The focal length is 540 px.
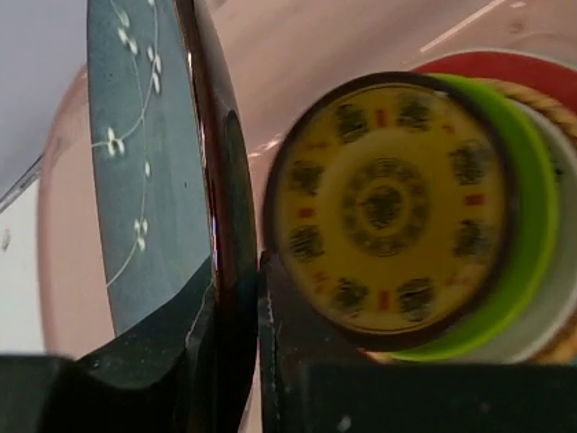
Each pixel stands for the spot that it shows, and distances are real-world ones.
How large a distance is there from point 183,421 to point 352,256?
0.243 metres

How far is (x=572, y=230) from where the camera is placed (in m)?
0.248

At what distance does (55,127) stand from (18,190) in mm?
489

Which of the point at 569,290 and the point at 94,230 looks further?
the point at 94,230

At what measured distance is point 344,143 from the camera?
318mm

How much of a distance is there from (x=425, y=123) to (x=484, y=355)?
12.1cm

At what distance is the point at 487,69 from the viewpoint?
31.3 centimetres

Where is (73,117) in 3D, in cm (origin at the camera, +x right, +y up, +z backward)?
(-15.4, 7.1, -37.7)

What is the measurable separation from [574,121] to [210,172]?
227 millimetres

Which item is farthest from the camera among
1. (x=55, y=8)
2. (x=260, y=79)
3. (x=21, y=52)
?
(x=21, y=52)

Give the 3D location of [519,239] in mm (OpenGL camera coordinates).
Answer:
(106, -11, -251)

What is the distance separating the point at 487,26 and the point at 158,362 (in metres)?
0.339

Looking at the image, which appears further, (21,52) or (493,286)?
(21,52)

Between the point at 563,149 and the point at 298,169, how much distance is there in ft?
0.480

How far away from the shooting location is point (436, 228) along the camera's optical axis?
0.917 feet

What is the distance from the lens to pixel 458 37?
357 millimetres

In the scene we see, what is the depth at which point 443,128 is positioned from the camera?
0.921ft

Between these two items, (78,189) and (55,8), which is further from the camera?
(55,8)

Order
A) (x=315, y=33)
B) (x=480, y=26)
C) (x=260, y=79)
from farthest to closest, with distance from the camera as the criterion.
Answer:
(x=260, y=79) → (x=315, y=33) → (x=480, y=26)

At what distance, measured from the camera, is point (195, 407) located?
81 millimetres

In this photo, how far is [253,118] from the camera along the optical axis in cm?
47.4

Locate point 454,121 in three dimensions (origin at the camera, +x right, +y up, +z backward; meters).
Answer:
(0.084, 0.048, -0.276)

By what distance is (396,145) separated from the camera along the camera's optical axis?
29.8cm
